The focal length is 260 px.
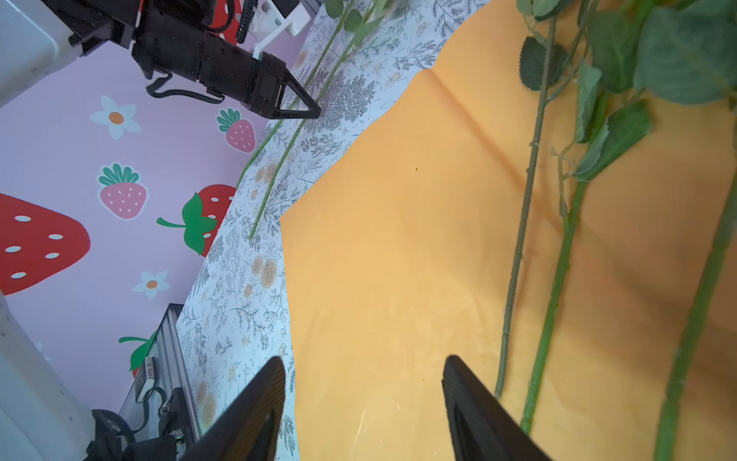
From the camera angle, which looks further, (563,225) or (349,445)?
(349,445)

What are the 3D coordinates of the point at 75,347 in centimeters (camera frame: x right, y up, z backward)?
(-57.3, -22.8, -51.2)

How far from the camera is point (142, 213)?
1.687 ft

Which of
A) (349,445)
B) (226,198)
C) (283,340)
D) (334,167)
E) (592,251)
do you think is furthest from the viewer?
(226,198)

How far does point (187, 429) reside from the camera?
15.08 inches

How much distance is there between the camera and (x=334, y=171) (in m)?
0.350

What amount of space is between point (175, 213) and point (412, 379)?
577 mm

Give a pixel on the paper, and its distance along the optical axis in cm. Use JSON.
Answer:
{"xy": [379, 259], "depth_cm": 25.8}

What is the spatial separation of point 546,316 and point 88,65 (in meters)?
0.675

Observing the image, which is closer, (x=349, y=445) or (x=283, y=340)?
(x=349, y=445)

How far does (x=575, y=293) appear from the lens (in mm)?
157

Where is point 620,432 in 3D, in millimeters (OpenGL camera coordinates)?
(130, -98, -130)

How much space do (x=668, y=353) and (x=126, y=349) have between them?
830 mm

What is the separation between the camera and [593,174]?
0.532 feet

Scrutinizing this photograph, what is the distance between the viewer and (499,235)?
19.4 centimetres

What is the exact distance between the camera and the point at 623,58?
0.526 feet

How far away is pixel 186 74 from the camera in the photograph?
0.274m

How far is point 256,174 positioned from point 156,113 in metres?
0.208
